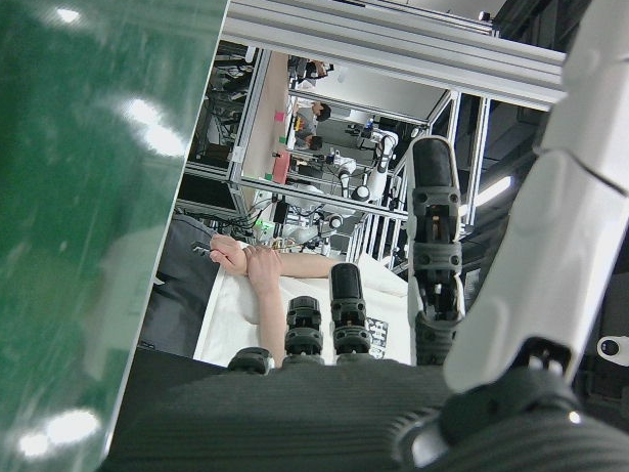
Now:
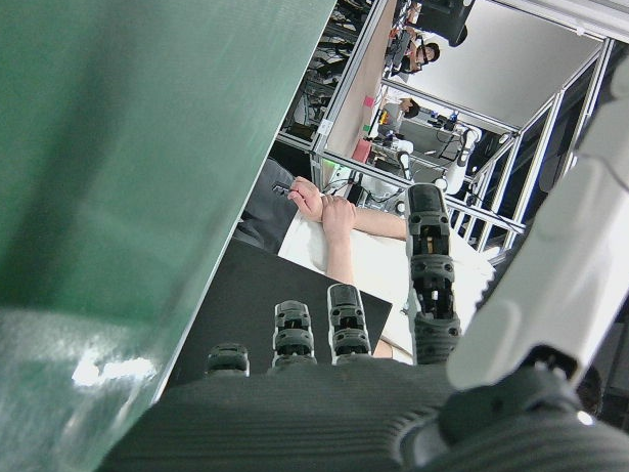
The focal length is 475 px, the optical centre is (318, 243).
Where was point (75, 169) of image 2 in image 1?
out of view
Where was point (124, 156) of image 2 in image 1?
out of view
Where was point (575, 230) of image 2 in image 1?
moved
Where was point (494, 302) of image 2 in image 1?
on the gripper
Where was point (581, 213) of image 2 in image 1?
moved
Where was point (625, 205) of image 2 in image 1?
moved
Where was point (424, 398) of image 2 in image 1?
on the gripper
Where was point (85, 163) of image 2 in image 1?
out of view
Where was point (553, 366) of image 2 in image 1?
on the gripper
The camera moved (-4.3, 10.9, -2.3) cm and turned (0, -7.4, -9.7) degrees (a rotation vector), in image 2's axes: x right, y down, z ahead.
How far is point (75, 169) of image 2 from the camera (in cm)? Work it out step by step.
Same point in image 1: out of view, so can't triangulate
Depth ≈ 12.3 cm
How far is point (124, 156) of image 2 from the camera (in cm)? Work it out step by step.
Same point in image 1: out of view, so can't triangulate
Depth ≈ 14.2 cm
